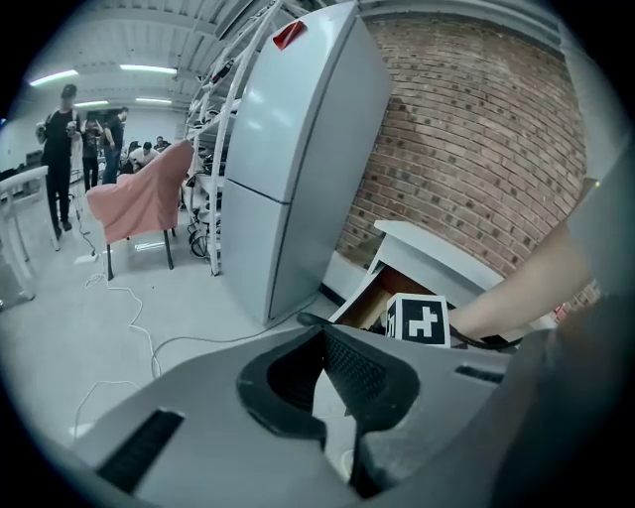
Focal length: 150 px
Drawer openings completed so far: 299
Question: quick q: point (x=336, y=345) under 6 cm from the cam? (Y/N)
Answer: N.

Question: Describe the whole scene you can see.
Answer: You are looking through a wide round lens at a bright room with a pale floor, where a tall fridge stands by a brick-patterned wall and an arm reaches in beside an open white cabinet drawer. A chair draped with a pink cloth is on the left, near white metal shelves. Several people are in the background, and cables run across the floor.

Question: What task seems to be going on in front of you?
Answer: Someone seems to be reaching a hand or a second gripper into an open drawer.

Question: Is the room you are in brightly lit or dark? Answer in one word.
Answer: Bright

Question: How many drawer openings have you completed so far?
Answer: You have completed 299 drawer openings so far.

